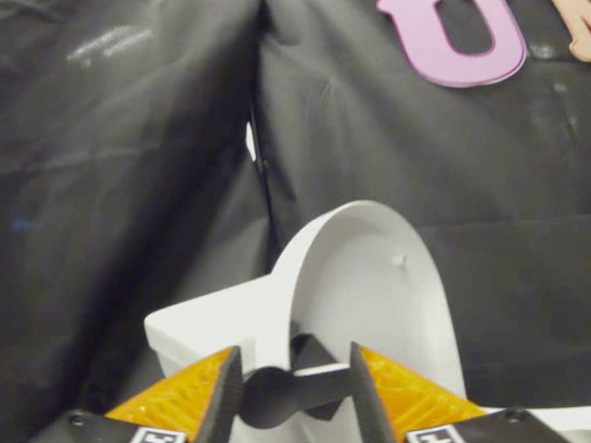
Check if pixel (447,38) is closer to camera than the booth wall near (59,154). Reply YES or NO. NO.
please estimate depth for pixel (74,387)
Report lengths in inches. 12.7 inches.
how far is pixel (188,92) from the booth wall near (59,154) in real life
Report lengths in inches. 10.3 inches.
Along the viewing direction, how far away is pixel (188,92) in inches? 20.3 inches.
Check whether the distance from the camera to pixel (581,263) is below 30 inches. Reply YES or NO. YES.
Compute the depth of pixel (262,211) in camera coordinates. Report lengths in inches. 26.4 inches.
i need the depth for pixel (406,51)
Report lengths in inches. 22.8 inches.
